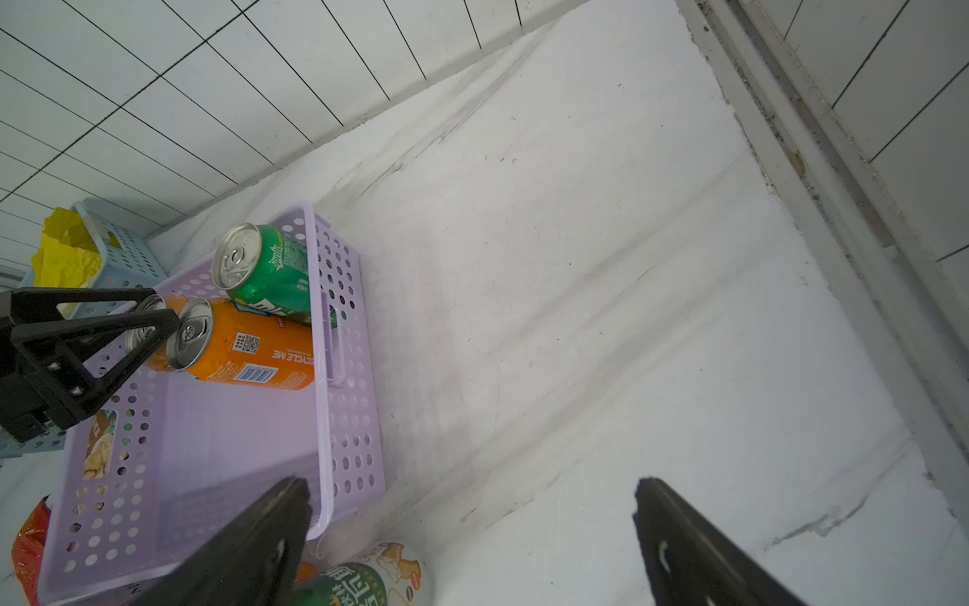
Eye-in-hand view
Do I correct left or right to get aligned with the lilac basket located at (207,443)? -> left
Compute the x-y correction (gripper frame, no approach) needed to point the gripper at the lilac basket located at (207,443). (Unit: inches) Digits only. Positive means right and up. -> [-12.0, -8.6]
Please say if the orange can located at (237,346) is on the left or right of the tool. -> left
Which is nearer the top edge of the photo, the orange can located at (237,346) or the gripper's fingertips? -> the orange can located at (237,346)
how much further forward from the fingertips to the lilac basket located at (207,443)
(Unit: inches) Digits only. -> 8.5
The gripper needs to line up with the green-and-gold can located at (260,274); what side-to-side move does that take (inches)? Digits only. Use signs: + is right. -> -6.6
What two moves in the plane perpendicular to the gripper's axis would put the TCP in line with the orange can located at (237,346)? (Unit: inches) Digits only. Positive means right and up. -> [-7.5, -2.5]
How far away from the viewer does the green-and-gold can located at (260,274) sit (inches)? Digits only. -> 10.5
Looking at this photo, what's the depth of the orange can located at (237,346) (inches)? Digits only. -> 10.7
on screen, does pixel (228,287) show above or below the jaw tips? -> above
